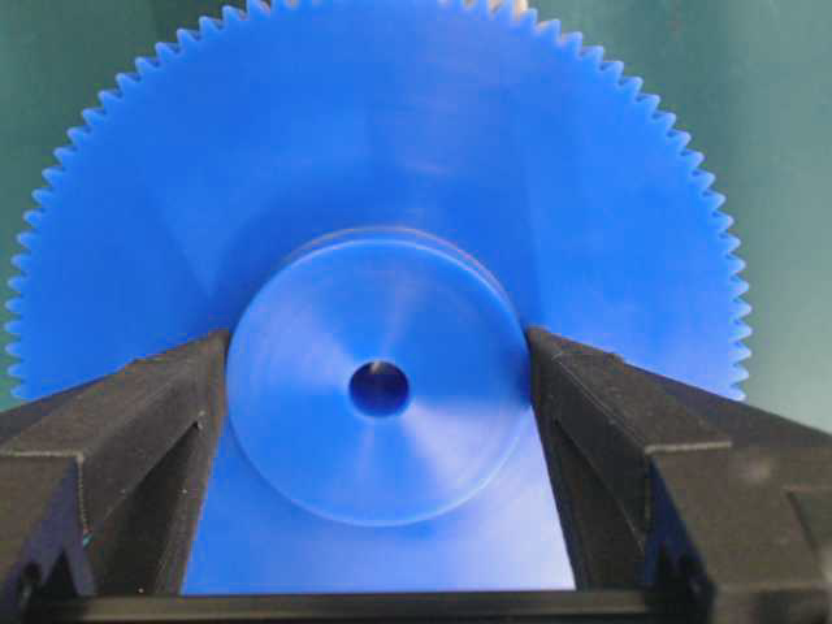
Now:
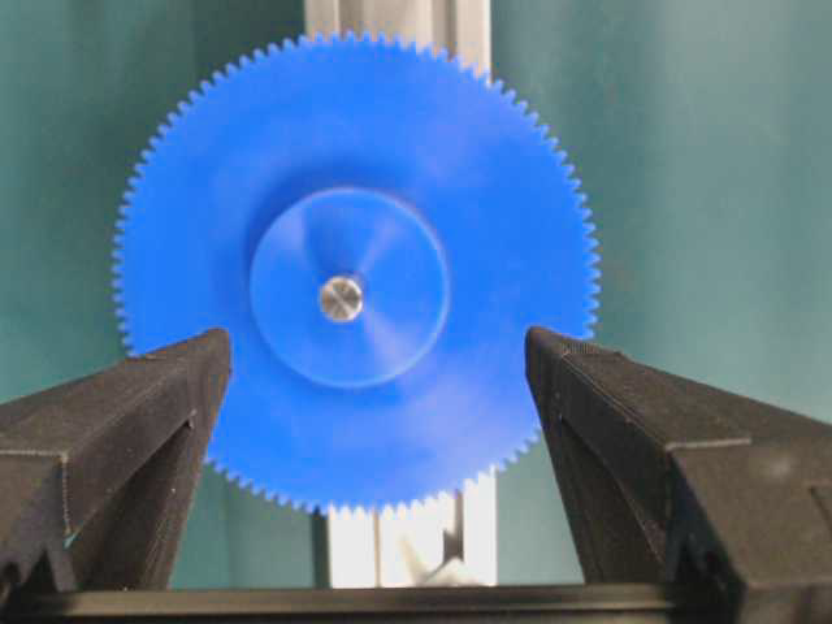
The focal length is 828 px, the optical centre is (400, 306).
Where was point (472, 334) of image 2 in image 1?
hidden
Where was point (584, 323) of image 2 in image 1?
[708, 326]
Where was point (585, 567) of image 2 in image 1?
on the gripper
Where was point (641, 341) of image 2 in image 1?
[760, 307]
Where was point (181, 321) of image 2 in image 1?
hidden
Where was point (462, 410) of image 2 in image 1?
hidden
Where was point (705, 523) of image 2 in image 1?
on the gripper
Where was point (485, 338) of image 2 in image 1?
hidden
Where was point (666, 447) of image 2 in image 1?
on the gripper
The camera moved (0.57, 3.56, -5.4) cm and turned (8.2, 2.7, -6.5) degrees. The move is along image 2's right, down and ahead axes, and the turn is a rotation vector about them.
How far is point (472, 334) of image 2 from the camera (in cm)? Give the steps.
Same point in image 1: hidden, so can't triangulate
Depth ≈ 25.2 cm
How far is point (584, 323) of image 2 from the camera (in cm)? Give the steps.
Same point in image 1: (708, 326)
Lens distortion: small
Corrected for the turn = (708, 326) rotated by (-8.2, -2.7, 6.5) degrees = (658, 477)
Disparity in y = 477 − 323 = 154 px
Pixels from centre = 477 − 306 = 171 px
Depth = (focal length × move down − pixels from centre × move ahead) / disparity = (828 × 3.56 − 171 × (-5.4)) / 154 = (2947.68 − (-923.4)) / 154 = 3871.08 / 154 = 25.1 cm
